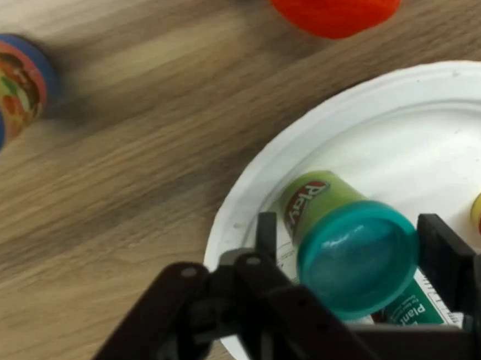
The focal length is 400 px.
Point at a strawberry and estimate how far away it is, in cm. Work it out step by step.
Pixel: (332, 7)
Edges: (276, 9), (396, 9)
Apparent size = 396 - 276 = 120 px
Physical size ~ 4.0 cm
Distance = focal length * physical size / apparent size = 400 * 4.0 / 120 = 13.3 cm
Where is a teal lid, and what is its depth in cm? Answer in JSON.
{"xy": [357, 256], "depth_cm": 15.8}
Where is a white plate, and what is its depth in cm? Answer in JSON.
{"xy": [450, 126], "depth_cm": 19.6}
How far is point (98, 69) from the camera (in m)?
0.163
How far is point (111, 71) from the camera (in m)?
0.165
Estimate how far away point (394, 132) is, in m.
0.192
